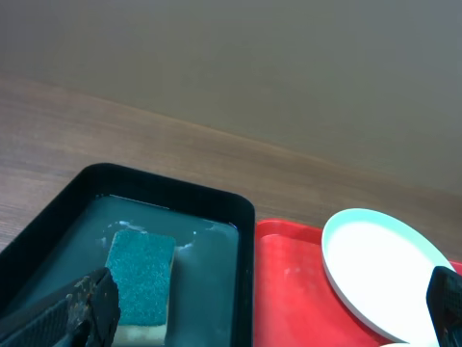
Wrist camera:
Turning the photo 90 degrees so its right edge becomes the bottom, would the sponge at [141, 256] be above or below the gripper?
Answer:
Above
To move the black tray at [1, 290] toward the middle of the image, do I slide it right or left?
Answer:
Right
